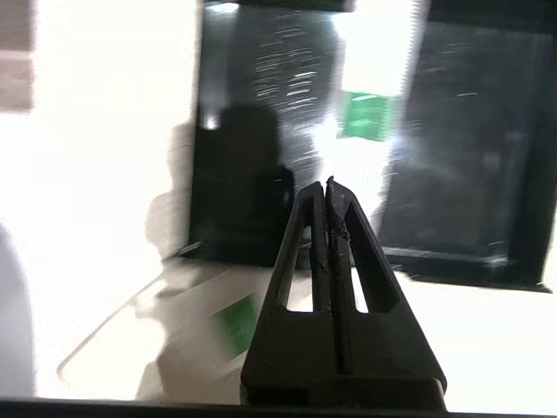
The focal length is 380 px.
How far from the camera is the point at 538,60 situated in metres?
0.227

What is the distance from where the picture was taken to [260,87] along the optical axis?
237 mm

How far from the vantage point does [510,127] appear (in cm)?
23.3

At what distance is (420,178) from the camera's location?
0.239 metres

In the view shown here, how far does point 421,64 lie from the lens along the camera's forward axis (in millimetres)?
232

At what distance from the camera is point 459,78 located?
231mm

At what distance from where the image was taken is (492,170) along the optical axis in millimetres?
236

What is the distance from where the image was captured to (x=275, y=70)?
0.235 m

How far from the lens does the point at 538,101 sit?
0.230 m
